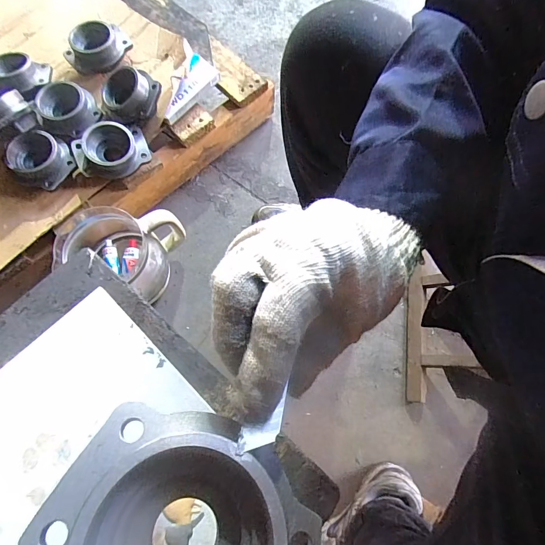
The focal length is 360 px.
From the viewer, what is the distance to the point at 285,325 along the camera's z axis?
0.16 meters

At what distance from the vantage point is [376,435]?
666 millimetres

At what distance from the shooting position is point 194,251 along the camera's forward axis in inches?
29.71

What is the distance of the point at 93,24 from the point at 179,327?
0.61m

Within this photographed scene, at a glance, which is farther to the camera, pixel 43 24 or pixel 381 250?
pixel 43 24

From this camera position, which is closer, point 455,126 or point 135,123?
point 455,126

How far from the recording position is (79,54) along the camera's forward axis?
69.0cm

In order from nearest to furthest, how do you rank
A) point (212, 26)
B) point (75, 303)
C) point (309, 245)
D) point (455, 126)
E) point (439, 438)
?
point (309, 245) → point (455, 126) → point (75, 303) → point (439, 438) → point (212, 26)

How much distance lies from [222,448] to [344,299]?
0.293 ft

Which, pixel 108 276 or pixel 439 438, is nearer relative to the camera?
pixel 108 276

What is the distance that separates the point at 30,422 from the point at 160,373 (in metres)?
0.14

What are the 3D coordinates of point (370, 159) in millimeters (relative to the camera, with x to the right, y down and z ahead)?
(63, -73, 231)

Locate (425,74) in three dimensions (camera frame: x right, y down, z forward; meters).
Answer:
(0.100, -0.130, 0.235)

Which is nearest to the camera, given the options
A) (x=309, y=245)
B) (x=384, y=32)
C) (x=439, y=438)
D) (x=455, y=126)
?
(x=309, y=245)

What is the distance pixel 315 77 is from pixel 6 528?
1.745ft

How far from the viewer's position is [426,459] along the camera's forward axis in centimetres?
65.3

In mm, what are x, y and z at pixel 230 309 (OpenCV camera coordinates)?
(-20, 17, 167)

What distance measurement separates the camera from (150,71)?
2.382ft

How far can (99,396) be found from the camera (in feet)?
1.31

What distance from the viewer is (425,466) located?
65.0 centimetres

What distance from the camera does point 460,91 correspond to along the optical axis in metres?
0.23

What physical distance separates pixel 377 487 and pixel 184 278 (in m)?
0.51

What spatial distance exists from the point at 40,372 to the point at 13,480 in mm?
108
